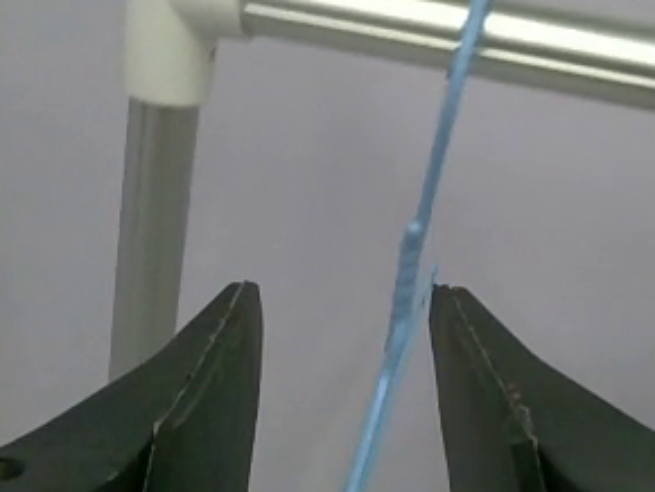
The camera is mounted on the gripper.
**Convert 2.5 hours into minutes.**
150 minutes

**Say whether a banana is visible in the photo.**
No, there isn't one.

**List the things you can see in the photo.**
There are two dark gripper fingers, a thin blue strip, metal tubes, a white corner connector and a plain pale wall.

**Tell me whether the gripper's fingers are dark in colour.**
Yes, they are dark.

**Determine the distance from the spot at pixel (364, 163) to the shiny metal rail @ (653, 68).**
32.8 cm

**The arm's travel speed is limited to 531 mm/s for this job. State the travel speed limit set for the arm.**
The arm's travel speed limit is 531 mm/s.

